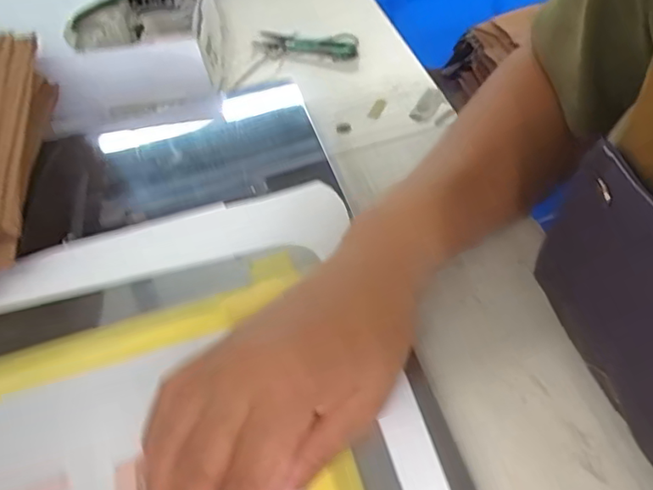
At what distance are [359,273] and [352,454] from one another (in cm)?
8.5

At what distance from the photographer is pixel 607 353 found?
22.8 centimetres

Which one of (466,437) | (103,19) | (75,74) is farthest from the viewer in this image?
(103,19)

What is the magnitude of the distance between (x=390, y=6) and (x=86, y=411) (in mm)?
626

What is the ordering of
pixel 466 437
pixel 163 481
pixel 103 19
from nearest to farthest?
1. pixel 163 481
2. pixel 466 437
3. pixel 103 19

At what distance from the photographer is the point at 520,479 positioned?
0.268 metres

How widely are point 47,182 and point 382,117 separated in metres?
0.264

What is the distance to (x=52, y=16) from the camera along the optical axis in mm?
637

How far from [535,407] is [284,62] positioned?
1.248 feet

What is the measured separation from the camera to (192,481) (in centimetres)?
24.0

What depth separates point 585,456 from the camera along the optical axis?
0.263 metres

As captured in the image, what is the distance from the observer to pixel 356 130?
0.453 meters

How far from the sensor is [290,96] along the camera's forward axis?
47.0 centimetres

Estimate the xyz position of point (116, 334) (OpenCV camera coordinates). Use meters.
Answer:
(-0.110, 0.049, 0.338)

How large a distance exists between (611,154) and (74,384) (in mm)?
288

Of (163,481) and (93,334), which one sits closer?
(163,481)

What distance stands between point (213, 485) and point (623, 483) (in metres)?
0.185

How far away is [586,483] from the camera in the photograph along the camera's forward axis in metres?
0.256

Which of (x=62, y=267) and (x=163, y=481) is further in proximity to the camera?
(x=62, y=267)

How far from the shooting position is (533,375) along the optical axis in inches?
11.49

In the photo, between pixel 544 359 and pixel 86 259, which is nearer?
pixel 544 359

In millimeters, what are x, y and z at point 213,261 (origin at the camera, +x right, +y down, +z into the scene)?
(-65, 10, 366)

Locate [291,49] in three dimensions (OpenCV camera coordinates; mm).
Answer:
(-28, -181, 543)
